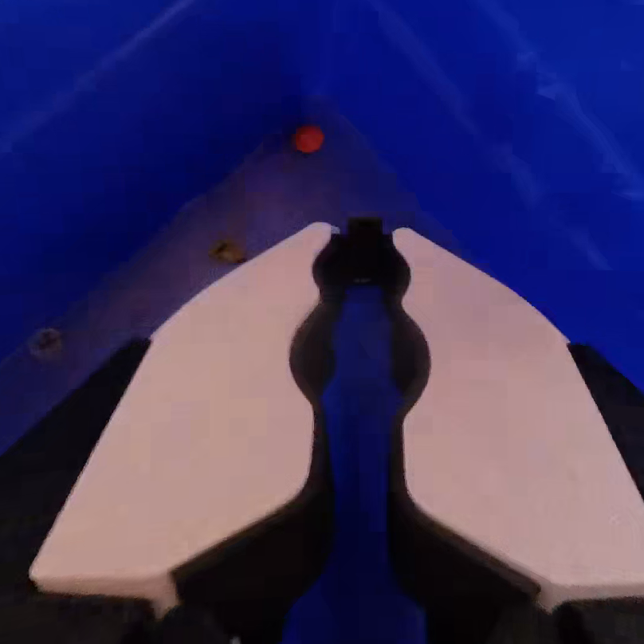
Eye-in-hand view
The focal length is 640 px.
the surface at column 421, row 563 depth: 3 in
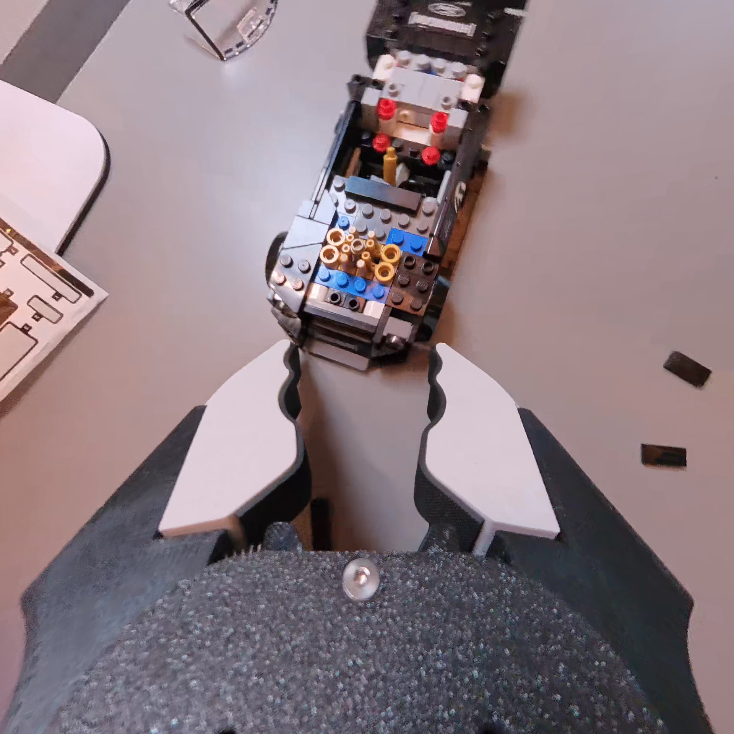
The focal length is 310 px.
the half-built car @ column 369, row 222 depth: 5 in
